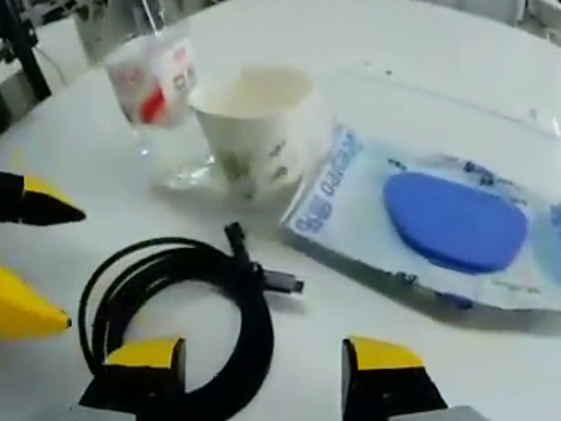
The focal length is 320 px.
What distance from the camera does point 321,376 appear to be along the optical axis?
14.2 cm

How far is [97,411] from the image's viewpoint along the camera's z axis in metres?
0.051

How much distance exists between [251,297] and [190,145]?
16.7cm

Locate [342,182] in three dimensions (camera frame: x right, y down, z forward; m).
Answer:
(0.042, -0.019, 0.213)

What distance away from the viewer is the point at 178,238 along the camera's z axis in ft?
0.621

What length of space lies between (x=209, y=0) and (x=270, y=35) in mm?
3085

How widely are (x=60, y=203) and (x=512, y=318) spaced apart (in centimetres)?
29.2

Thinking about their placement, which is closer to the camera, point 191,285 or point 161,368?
point 161,368

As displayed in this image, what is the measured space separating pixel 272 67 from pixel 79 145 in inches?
9.61

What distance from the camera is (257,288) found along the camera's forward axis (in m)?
0.164

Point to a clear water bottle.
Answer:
(152, 88)

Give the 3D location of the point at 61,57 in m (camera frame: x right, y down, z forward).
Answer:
(-1.260, -0.888, 1.356)

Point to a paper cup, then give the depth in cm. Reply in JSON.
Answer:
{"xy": [261, 126], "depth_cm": 15.7}

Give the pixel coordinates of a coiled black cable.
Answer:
(181, 320)

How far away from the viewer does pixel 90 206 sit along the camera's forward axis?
230mm

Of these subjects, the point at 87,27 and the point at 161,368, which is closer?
the point at 161,368

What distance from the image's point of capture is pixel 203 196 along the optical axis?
9.03 inches

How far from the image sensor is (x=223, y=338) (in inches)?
6.22

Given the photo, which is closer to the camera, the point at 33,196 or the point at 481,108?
the point at 33,196

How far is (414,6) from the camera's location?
621 millimetres
